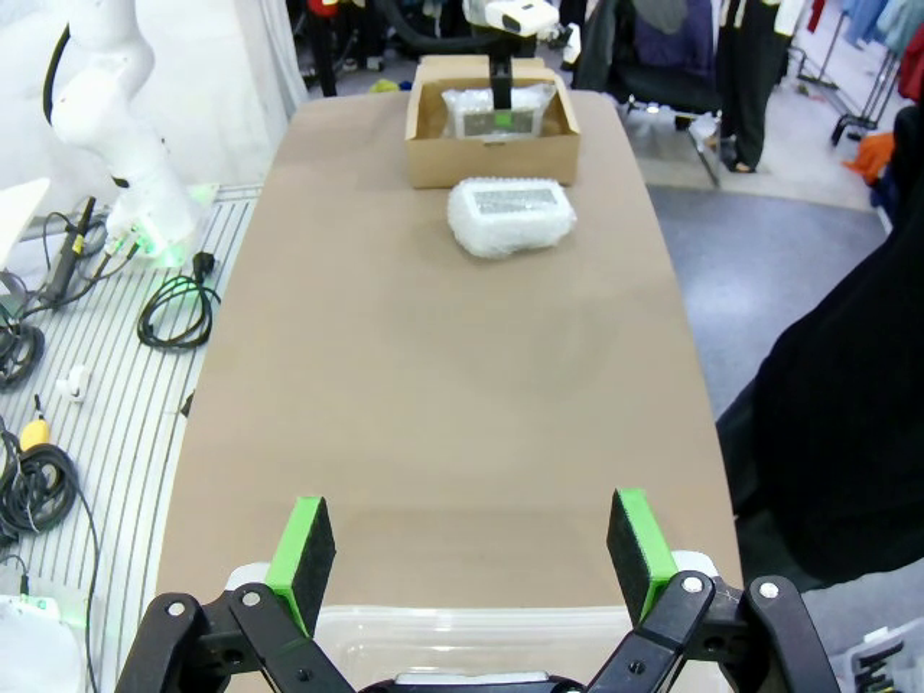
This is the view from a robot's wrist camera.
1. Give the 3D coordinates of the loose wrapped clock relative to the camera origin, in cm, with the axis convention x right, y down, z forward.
(5.5, -16.8, 62.0)
